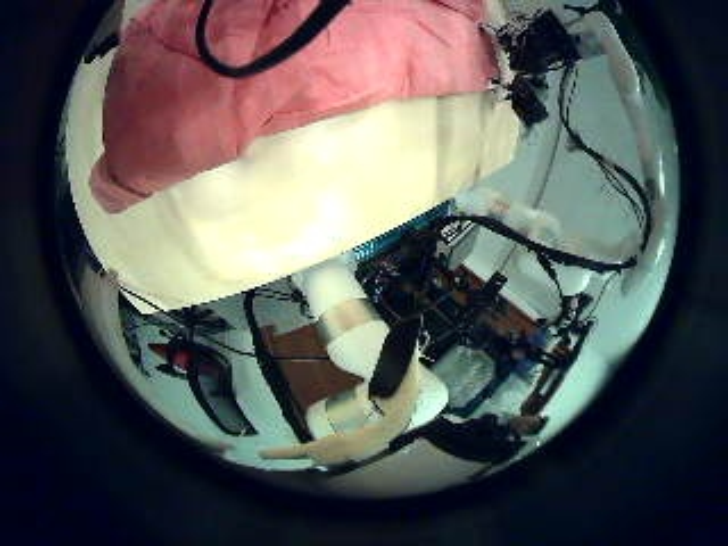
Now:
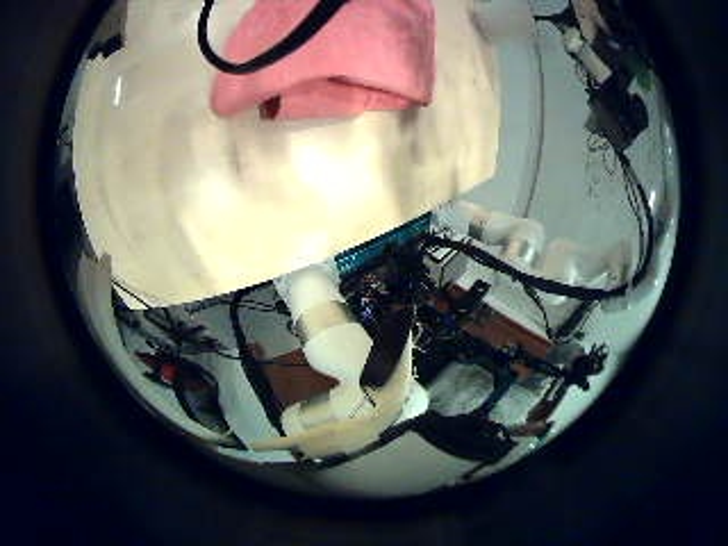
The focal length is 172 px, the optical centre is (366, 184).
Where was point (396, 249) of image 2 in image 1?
[413, 233]
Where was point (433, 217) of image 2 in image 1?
[451, 202]
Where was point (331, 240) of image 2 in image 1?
[348, 235]
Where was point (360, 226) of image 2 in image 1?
[379, 219]
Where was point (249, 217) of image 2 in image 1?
[261, 219]
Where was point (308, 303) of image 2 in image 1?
[326, 303]
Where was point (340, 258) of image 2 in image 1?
[356, 248]
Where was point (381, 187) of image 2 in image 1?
[401, 179]
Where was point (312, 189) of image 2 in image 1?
[329, 186]
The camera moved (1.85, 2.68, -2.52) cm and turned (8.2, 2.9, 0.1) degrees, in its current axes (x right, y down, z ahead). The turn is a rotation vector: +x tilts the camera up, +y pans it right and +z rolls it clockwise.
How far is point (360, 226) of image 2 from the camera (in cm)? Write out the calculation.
Match in image 1: (379, 219)
Lens distortion: small
Corrected for the turn = (379, 219) rotated by (-8.2, -2.9, -0.1) degrees = (371, 245)
Parallax in y = 245 - 226 = 19 px
Pixels from centre = 245 - 184 = 61 px
Depth = (focal length * move down - pixels from centre * move ahead) / parallax = (172 * 2.68 - 61 * (-2.52)) / 19 = (460.96 - (-153.72)) / 19 = 614.68 / 19 = 32.4 cm
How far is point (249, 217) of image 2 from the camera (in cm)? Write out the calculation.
Match in image 1: (261, 219)
Lens distortion: too large to triangulate
Estimated depth ~ 20.4 cm
